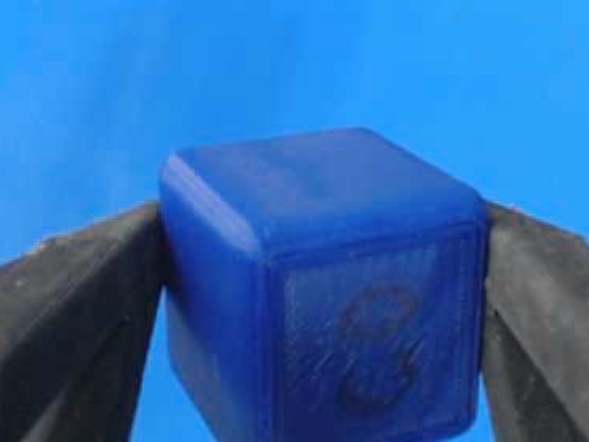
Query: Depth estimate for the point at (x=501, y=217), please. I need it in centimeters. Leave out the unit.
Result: 14.1
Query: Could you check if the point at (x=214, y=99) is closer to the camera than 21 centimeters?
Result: no
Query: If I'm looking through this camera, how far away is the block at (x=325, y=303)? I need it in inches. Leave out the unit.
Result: 5.1
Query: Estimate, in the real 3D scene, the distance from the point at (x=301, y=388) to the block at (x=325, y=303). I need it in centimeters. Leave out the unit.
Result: 1.2
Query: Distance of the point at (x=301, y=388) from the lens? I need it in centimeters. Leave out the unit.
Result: 13.3
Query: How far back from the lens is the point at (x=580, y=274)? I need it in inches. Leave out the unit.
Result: 4.5
